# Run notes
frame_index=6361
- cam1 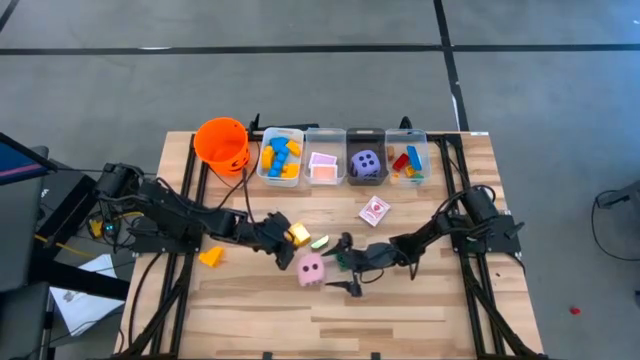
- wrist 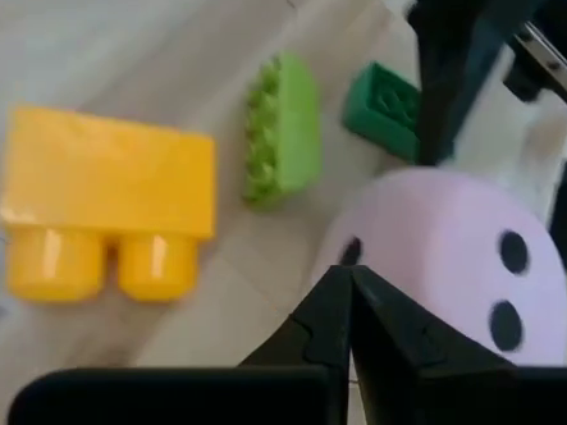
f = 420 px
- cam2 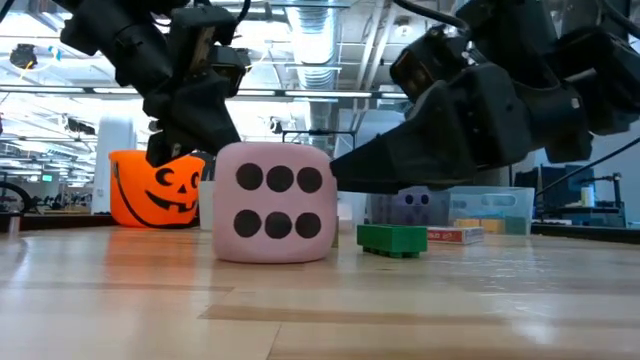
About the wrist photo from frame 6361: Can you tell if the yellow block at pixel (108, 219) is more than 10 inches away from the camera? No.
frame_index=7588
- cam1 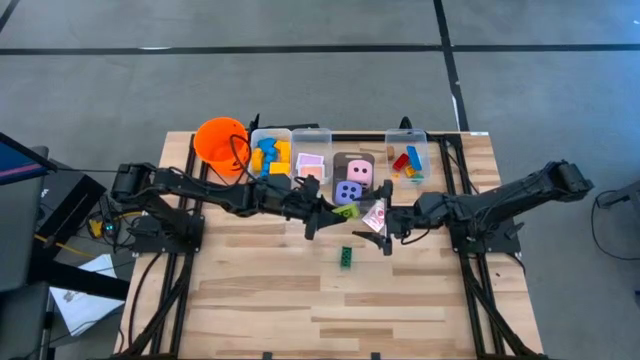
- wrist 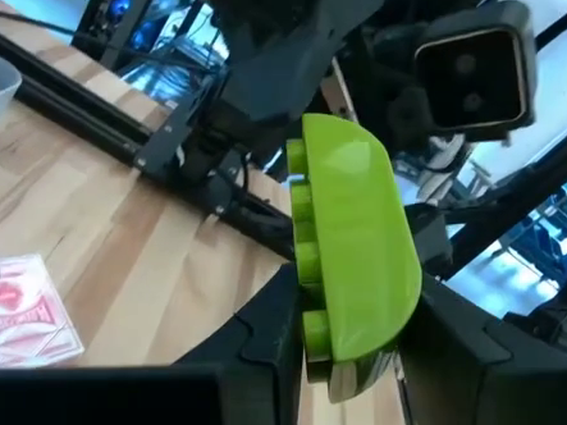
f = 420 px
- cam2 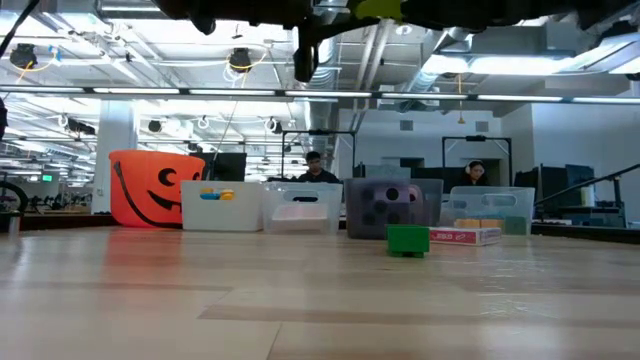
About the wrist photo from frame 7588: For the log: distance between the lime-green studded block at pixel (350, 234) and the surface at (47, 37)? ~26.8 inches.
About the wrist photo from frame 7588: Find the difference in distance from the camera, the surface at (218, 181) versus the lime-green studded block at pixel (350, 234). ~18.1 inches.
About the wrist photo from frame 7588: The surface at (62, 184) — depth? ~17.1 inches.
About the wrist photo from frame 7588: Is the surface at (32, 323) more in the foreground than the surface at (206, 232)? Yes.
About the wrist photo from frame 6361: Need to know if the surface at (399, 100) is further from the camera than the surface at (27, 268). Yes.
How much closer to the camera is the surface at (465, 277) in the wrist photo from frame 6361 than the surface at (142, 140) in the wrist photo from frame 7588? 16.6 inches.
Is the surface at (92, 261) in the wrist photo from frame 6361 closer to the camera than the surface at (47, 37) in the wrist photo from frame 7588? Yes.
